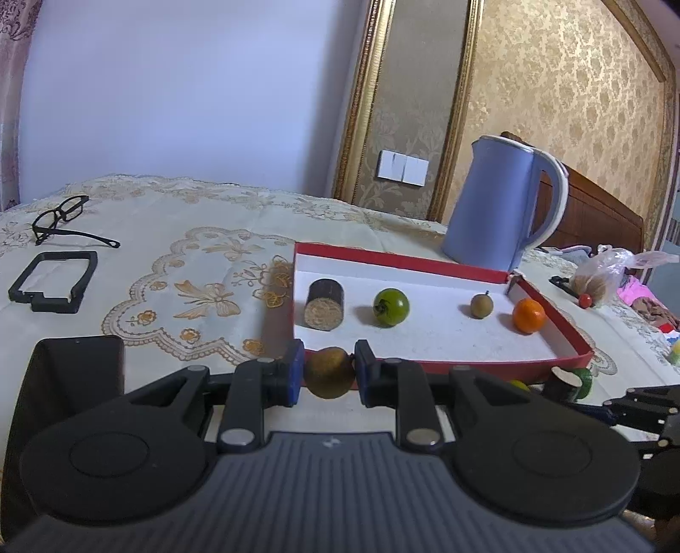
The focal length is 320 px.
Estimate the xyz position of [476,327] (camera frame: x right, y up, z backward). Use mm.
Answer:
(163, -65, -323)

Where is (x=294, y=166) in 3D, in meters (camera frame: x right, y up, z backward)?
(-0.119, 0.338, -1.007)

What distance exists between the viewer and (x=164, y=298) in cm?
26.4

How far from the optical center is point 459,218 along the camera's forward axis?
0.52 m

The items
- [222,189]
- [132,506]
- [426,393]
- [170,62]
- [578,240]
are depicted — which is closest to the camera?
[132,506]

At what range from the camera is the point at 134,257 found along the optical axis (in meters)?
0.32

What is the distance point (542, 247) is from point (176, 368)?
143.5 centimetres

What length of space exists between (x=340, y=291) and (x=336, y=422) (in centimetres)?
12.3

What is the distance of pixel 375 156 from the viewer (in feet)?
3.13

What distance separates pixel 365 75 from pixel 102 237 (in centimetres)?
82.8

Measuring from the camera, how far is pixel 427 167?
1.01m

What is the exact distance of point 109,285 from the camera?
261 millimetres

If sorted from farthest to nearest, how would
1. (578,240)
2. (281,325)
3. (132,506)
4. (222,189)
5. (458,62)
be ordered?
(578,240) > (458,62) > (222,189) > (281,325) > (132,506)

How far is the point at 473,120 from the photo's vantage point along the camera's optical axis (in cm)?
101.1

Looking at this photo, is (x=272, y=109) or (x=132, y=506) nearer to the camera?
(x=132, y=506)

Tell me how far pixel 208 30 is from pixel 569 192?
5.366ft

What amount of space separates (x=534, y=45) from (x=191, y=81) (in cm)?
139.1

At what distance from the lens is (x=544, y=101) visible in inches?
40.41

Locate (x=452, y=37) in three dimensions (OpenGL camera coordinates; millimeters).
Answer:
(423, 798, -816)

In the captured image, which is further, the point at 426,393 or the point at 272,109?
the point at 272,109

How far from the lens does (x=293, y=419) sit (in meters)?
0.18

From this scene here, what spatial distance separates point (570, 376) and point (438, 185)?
928mm

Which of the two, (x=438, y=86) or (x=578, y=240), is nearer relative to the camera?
(x=438, y=86)
